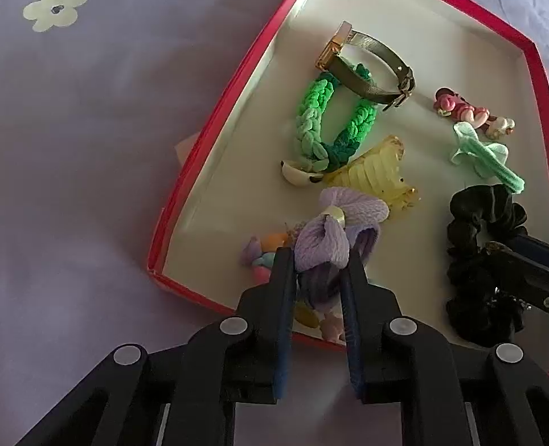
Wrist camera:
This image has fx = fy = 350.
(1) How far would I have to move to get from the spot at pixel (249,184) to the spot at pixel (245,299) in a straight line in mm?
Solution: 68 millimetres
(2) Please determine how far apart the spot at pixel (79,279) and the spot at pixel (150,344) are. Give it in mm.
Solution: 36 millimetres
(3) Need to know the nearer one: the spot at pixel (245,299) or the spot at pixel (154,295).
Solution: the spot at pixel (245,299)
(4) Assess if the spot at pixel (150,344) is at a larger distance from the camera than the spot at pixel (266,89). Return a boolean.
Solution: false
